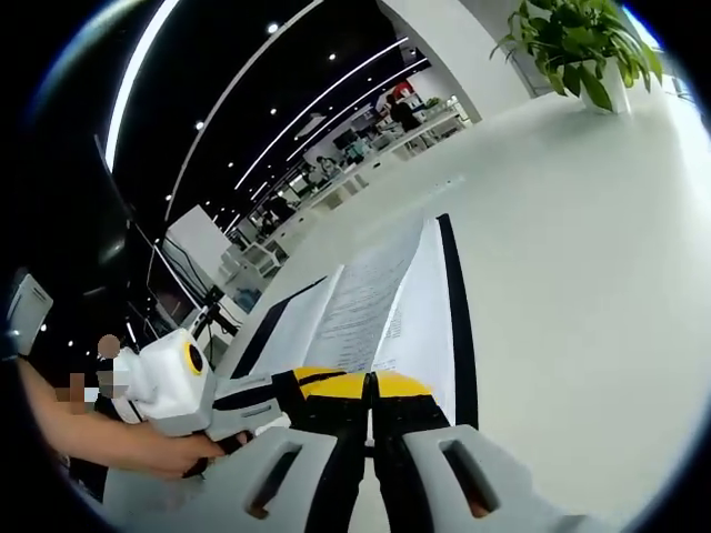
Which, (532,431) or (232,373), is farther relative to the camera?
(232,373)

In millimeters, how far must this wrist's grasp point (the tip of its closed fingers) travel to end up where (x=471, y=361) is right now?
76

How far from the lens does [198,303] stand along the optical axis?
546 millimetres

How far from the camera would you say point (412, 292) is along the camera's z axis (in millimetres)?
244

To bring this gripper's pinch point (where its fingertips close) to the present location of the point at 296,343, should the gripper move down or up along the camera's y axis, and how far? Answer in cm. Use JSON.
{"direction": "down", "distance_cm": 4.5}

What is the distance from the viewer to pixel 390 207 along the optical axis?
1.849 ft

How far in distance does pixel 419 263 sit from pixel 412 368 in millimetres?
141

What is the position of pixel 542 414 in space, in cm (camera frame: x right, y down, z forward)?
(10.2, 8.2, 8.6)

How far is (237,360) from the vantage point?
0.47m

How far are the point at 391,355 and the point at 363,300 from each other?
0.11 meters

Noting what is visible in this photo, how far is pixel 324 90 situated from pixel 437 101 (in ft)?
7.91

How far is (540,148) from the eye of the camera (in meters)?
0.29

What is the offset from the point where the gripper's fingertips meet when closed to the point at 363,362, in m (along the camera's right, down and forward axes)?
(-0.005, 0.023, 0.081)

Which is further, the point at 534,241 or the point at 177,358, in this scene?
the point at 534,241

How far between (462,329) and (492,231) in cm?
13.2

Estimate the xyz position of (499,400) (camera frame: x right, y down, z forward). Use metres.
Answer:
(0.084, 0.081, 0.113)

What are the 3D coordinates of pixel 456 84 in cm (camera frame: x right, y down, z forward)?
(101.5, -208.5, 185.2)

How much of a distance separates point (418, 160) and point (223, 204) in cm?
560.1

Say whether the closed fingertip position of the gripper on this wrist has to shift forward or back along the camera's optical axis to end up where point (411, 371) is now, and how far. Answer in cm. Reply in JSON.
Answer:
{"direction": "forward", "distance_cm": 4.1}

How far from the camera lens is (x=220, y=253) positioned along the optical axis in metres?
3.95

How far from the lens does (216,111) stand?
2040 millimetres

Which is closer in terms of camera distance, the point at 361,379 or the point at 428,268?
the point at 361,379

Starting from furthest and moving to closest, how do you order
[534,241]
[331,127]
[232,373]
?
[331,127] → [232,373] → [534,241]

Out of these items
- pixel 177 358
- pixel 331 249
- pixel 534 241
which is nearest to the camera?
pixel 177 358

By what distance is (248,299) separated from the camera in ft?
12.06

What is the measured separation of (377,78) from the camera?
15.401 feet

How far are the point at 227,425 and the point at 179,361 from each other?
0.06m
